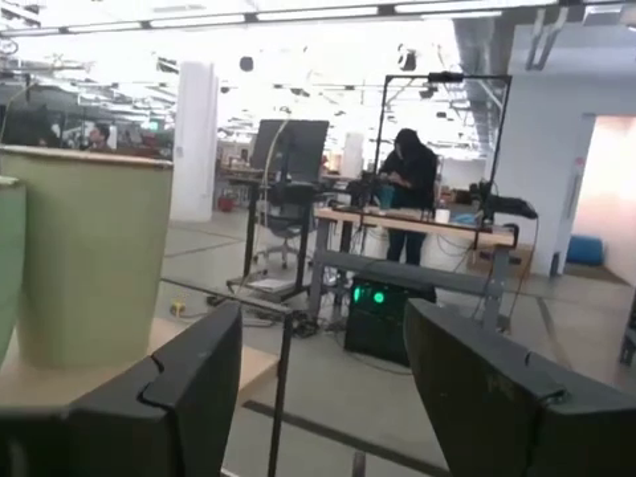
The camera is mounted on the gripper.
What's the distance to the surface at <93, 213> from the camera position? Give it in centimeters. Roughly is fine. 21 cm
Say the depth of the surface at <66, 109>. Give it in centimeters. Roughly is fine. 457 cm
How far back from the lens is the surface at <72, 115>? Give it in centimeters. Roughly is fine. 460 cm
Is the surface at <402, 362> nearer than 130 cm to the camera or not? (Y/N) N
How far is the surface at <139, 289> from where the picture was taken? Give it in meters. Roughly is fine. 0.24 m
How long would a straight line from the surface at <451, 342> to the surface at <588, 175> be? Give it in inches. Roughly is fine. 234 in
